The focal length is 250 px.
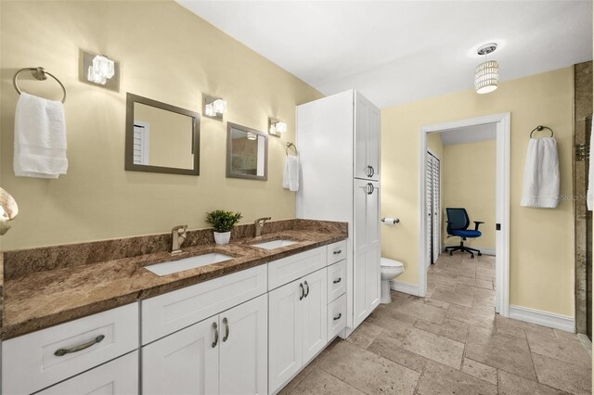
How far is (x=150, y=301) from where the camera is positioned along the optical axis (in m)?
0.95

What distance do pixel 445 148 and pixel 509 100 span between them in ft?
11.1

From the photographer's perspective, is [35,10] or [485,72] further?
[485,72]

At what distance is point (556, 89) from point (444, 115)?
3.08ft

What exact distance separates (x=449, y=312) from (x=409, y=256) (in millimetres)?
719

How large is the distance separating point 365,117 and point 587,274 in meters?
2.45

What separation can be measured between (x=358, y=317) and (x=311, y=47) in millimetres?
2410

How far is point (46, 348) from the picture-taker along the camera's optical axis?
2.40 ft

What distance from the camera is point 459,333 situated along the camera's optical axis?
2.28 meters

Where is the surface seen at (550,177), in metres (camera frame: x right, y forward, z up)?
(2.40, 2.37, 0.19)

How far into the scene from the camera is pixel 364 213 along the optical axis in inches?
92.6

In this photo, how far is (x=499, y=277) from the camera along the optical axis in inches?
105

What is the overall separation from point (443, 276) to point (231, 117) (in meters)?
3.82

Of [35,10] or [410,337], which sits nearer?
[35,10]

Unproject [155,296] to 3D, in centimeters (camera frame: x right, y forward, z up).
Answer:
(-55, 97, -38)

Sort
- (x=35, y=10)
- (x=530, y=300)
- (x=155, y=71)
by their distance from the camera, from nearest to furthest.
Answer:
1. (x=35, y=10)
2. (x=155, y=71)
3. (x=530, y=300)

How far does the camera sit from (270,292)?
146 centimetres

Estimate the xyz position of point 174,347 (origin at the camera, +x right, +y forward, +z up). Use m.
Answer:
(-0.50, 1.02, -0.61)

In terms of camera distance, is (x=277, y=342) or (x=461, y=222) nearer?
(x=277, y=342)

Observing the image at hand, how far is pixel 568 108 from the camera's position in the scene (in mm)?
2355

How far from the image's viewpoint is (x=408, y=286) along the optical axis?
3.19 m

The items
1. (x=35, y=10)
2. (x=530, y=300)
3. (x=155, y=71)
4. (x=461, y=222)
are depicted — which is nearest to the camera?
(x=35, y=10)

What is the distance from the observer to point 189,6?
1700mm
